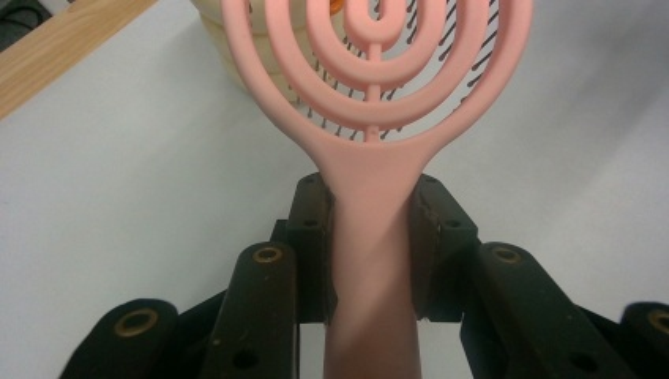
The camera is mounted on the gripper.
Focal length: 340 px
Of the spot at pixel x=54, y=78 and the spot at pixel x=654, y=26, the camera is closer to the spot at pixel x=654, y=26.
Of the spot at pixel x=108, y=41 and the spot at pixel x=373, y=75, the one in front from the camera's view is the spot at pixel x=373, y=75.
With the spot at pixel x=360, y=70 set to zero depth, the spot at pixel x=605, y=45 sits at 18.1 centimetres.
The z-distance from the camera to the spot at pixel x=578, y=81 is 24.4 centimetres.
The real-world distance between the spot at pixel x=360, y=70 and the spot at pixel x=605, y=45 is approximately 27.9 centimetres.
